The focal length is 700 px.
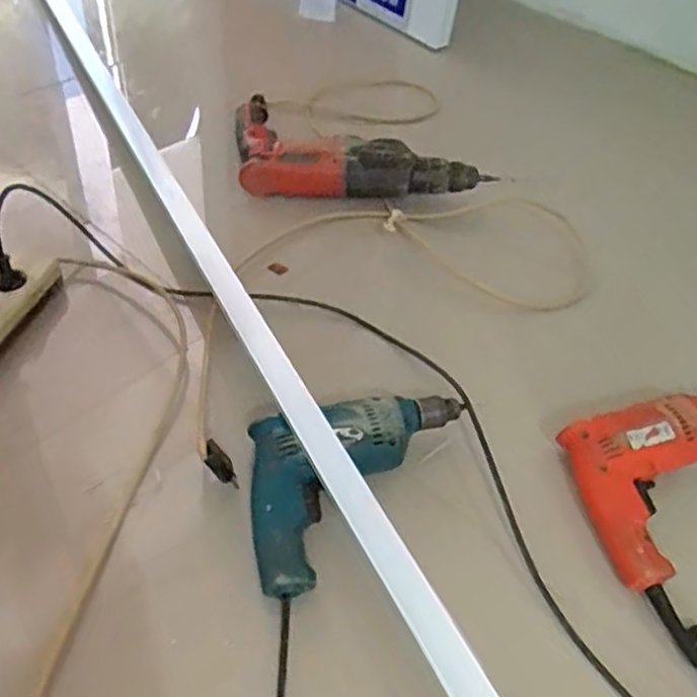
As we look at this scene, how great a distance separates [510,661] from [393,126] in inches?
36.10

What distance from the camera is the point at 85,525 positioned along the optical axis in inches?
25.19

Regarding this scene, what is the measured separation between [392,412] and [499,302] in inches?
13.07

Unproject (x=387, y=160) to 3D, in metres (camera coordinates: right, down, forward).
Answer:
(0.055, -0.266, 0.983)

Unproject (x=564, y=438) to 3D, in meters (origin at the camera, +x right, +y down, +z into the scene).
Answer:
(0.221, 0.091, 0.709)

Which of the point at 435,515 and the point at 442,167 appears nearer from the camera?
the point at 435,515

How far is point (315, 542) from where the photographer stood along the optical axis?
2.035ft

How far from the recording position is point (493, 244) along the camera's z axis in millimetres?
976

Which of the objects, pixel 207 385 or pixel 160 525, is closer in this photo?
pixel 160 525

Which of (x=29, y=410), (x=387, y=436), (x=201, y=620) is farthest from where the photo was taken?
(x=29, y=410)

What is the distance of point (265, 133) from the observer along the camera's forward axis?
1060 mm

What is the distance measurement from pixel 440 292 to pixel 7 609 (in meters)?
0.620

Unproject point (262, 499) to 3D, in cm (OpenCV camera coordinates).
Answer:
(-7.8, 13.7, 63.1)

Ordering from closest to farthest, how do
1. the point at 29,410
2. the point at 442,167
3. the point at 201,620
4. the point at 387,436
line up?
the point at 201,620 < the point at 387,436 < the point at 29,410 < the point at 442,167

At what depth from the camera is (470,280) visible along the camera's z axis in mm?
958

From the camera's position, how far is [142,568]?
1.994 feet

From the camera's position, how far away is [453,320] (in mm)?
922

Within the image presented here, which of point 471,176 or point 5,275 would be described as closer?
point 5,275

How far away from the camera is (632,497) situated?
0.666 meters

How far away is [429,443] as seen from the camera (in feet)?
2.383

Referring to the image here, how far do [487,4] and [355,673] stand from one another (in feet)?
3.936

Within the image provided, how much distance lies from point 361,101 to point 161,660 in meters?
0.984

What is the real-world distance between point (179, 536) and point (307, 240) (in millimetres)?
459
